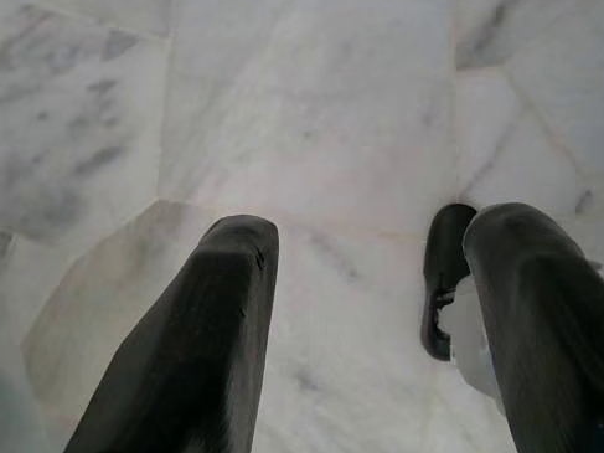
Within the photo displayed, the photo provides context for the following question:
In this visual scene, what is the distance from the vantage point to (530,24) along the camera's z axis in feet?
1.933

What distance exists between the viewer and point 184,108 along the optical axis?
0.672 m

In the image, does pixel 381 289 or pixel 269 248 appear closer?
pixel 269 248

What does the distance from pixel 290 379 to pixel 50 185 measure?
0.421 m

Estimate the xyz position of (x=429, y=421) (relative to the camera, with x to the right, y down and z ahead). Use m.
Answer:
(0.164, 0.249, 0.639)

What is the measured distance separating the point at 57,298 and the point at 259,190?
0.323m

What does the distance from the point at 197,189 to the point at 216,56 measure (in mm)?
177

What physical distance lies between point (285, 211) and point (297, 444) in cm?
30.7

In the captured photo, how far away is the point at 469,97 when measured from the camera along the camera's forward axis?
60.7 centimetres

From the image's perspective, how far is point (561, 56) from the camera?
1.921ft

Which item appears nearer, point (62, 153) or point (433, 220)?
point (433, 220)

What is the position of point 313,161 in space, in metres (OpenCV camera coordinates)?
(0.015, -0.083, 0.647)

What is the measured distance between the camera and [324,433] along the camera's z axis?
2.177 ft

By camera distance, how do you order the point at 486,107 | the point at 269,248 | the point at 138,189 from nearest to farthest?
the point at 269,248 < the point at 486,107 < the point at 138,189

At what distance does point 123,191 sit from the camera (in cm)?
69.3

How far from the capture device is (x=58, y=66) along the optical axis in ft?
2.296

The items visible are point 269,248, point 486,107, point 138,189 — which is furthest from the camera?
point 138,189

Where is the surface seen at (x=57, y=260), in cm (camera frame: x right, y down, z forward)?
(-33.5, 4.5, 71.7)

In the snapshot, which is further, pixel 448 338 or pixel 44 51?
pixel 44 51

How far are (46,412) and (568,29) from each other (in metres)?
0.870

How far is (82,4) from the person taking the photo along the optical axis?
27.10 inches

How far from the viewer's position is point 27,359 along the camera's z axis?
74.1cm

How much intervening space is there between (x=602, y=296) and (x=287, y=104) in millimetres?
610
